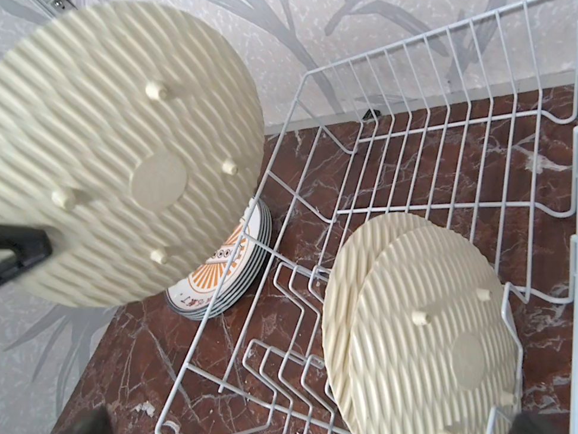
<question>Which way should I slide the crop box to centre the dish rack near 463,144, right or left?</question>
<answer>right</answer>
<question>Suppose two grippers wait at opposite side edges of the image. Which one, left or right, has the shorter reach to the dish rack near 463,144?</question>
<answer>right</answer>
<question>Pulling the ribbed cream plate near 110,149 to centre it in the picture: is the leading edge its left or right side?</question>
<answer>right</answer>
